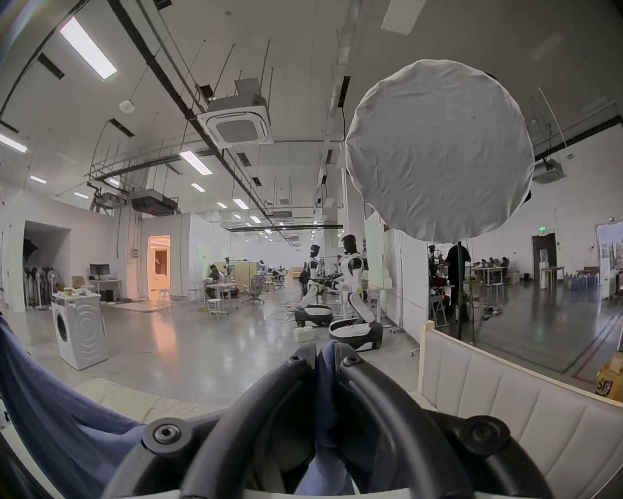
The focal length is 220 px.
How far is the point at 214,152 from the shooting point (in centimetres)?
412.9

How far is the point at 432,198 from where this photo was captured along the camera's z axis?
2.764 ft

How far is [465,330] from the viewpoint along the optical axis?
9.498ft

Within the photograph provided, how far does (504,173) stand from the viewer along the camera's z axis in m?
0.591

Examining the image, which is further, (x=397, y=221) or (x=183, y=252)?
(x=183, y=252)

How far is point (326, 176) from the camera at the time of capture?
305.80 inches

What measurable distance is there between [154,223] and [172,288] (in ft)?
8.155

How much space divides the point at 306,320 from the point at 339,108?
4272mm

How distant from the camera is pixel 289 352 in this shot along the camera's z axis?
2.773 m

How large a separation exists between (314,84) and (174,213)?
242.26 inches

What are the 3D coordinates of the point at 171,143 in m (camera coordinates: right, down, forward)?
(-4.523, -3.382, 5.487)

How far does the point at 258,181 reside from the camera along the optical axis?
8747mm

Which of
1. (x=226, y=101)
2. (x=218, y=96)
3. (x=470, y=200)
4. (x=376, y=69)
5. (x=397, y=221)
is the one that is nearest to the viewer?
(x=470, y=200)

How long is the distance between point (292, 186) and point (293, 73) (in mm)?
5125

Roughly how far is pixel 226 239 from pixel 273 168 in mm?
3248

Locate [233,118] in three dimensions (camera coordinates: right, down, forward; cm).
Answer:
(-115.6, -189.7, 265.7)

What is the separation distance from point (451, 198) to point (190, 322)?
5080 mm

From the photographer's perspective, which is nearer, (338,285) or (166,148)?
(338,285)

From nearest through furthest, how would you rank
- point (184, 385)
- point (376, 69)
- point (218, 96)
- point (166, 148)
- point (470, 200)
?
point (470, 200), point (184, 385), point (376, 69), point (218, 96), point (166, 148)

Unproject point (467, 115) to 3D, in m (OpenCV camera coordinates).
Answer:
(0.560, -0.497, 0.550)

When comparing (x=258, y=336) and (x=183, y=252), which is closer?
(x=258, y=336)

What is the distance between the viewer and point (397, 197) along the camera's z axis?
93.3 centimetres

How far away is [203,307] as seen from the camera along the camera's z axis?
5.738 meters
